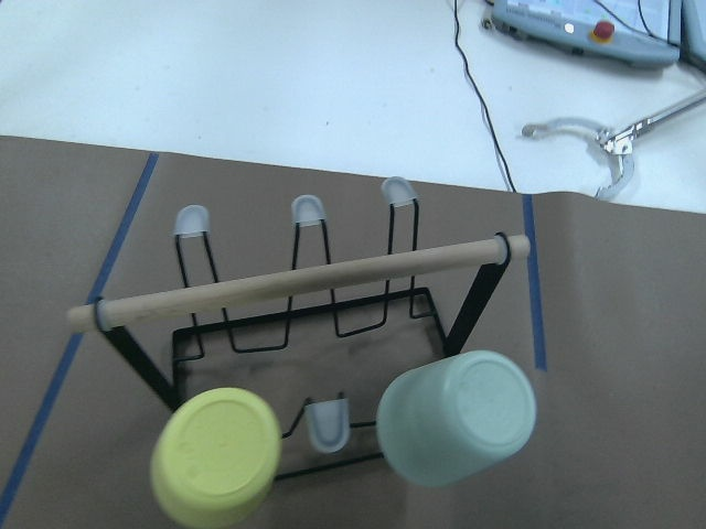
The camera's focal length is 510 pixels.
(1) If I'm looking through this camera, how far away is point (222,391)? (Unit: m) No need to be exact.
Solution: 0.26
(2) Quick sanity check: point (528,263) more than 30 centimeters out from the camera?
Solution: yes
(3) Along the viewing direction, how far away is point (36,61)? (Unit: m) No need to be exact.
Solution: 0.73
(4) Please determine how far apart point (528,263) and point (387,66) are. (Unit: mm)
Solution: 415
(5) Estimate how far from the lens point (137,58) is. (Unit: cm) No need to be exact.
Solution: 74
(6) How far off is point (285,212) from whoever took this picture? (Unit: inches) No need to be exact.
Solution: 20
